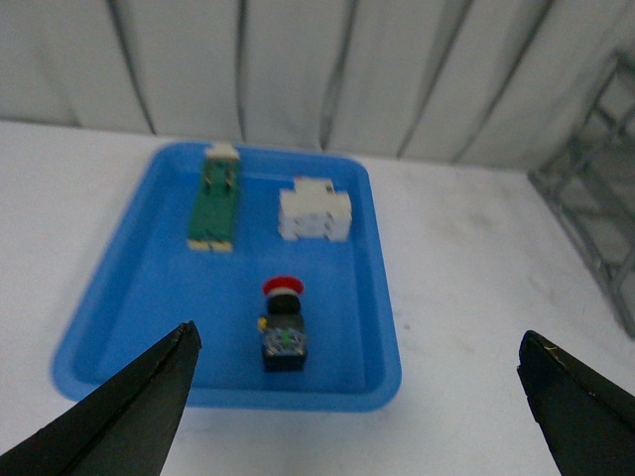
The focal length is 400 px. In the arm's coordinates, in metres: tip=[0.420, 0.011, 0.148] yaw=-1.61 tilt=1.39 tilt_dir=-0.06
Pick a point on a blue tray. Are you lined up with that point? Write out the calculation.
Blue tray: at (130, 297)
Spot straight below the gripper: below the image
Gap right in the image ≈ -0.150 m
Gap up in the image ≈ 0.174 m
Image right, in the arm's axes = (cos(yaw), sin(yaw)) = (cos(-1.61), sin(-1.61)) = (-0.039, -0.999)
Image up, in the arm's axes = (-sin(yaw), cos(yaw)) = (0.999, -0.039)
Move = gap right × image right + gap up × image up = -0.150 × (-0.039, -0.999) + 0.174 × (0.999, -0.039) = (0.180, 0.143) m
New position = tip + move = (0.420, 0.011) + (0.180, 0.143) = (0.600, 0.154) m
Distance to move = √(0.180² + 0.143²) = 0.230 m
Lined up (within 0.02 m)? 0.230 ≥ 0.02, so no
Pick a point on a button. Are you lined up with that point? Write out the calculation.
Button: at (283, 327)
Spot straight below the gripper: below the image
Gap right in the image ≈ -0.012 m
Gap up in the image ≈ 0.127 m
Image right, in the arm's axes = (cos(yaw), sin(yaw)) = (cos(-1.61), sin(-1.61)) = (-0.039, -0.999)
Image up, in the arm's axes = (-sin(yaw), cos(yaw)) = (0.999, -0.039)
Move = gap right × image right + gap up × image up = -0.012 × (-0.039, -0.999) + 0.127 × (0.999, -0.039) = (0.127, 0.007) m
New position = tip + move = (0.420, 0.011) + (0.127, 0.007) = (0.547, 0.018) m
Distance to move = √(0.127² + 0.007²) = 0.127 m
Lined up (within 0.02 m)? 0.127 ≥ 0.02, so no
